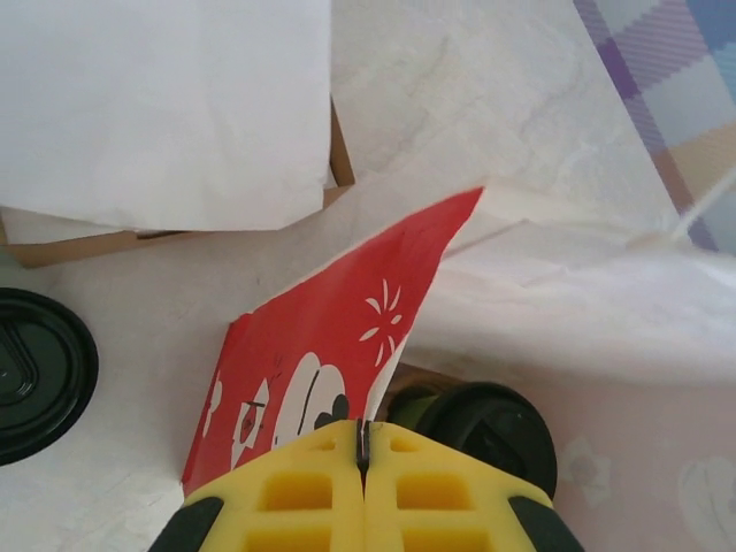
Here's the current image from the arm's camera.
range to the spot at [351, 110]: 39.2 cm.
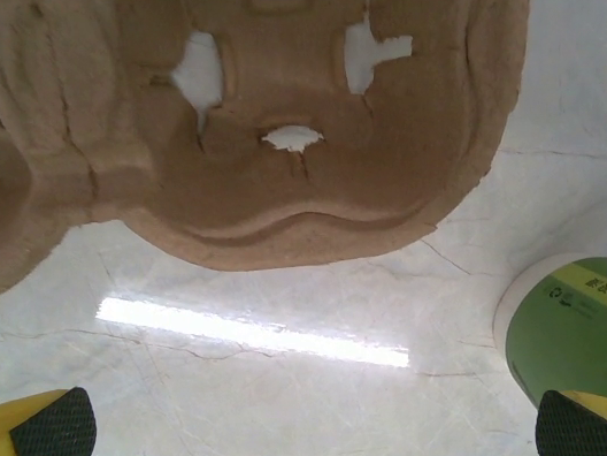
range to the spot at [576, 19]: 15.9 cm.
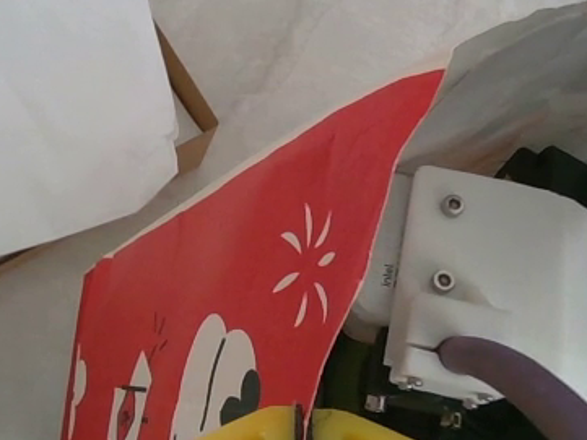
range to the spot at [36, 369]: 33.6 cm.
